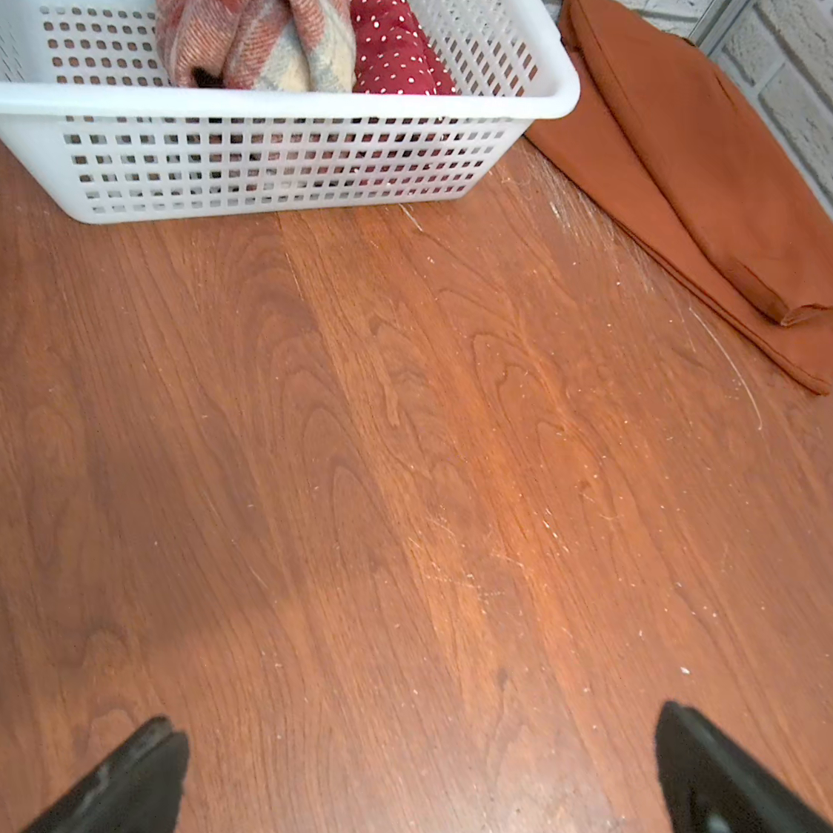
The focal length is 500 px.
The gripper is lined up with the basket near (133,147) once it moves 14.2 cm left and 9.9 cm up.
Ignoring sideways offset, the basket is ahead of the fingertips along the gripper's pointing direction by 21.4 cm.
